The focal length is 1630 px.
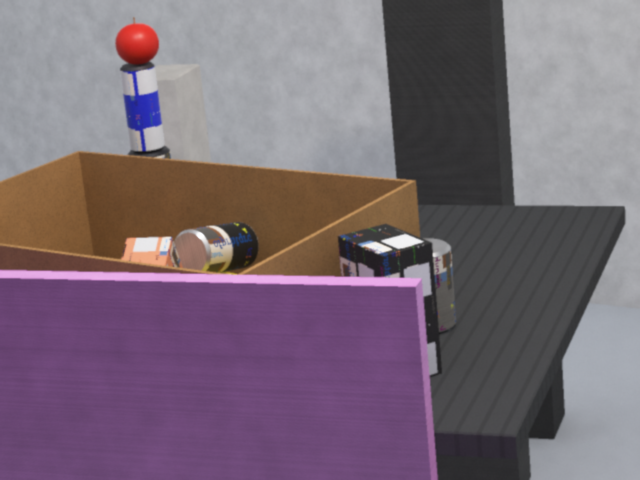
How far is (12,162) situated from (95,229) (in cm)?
310.8

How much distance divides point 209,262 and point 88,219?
383 millimetres

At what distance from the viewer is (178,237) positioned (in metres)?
2.22

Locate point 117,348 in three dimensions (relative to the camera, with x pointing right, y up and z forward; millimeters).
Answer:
(-182, -97, 1463)

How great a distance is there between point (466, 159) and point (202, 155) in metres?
1.04

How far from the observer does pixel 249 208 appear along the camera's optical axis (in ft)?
7.64

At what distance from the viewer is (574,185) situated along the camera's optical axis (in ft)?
14.55

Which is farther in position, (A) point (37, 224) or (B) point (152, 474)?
(A) point (37, 224)

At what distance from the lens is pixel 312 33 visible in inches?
186.27

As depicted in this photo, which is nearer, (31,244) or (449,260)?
(449,260)

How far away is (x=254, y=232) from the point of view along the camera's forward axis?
7.530 ft

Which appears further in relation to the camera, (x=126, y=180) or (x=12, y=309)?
(x=126, y=180)

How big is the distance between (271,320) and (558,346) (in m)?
0.70

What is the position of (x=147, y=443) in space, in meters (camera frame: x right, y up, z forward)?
(-0.157, -0.186, 1.486)

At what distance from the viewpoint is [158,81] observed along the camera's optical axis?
3.94 meters

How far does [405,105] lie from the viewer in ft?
10.63

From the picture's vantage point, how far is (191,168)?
7.763 ft
